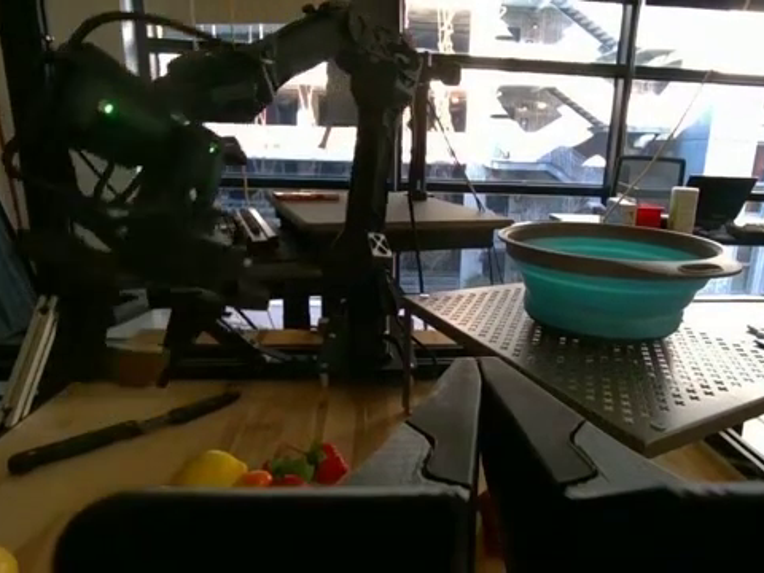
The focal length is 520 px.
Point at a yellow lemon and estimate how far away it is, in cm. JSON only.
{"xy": [214, 470], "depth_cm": 41.2}
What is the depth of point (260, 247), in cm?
102.0
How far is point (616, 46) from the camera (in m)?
3.30
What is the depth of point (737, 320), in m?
3.41
